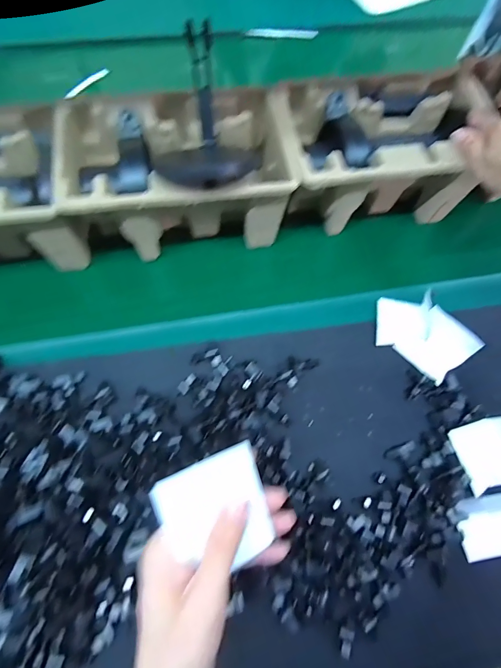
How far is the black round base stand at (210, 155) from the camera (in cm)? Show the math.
Opposite edges: (188, 20), (248, 174)
Physical size: about 16.1 cm
Apparent size = sqrt((248 - 188)^2 + (174 - 20)^2) = 165 px
Focal length: about 350 px
Depth = focal length * physical size / apparent size = 350 * 16.1 / 165 = 34.2 cm
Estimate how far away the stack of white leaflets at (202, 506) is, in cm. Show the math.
Opposite edges: (162, 532), (263, 487)
Physical size: about 7.0 cm
Apparent size = sqrt((263 - 162)^2 + (532 - 487)^2) = 111 px
Depth = focal length * physical size / apparent size = 350 * 7.0 / 111 = 22.1 cm
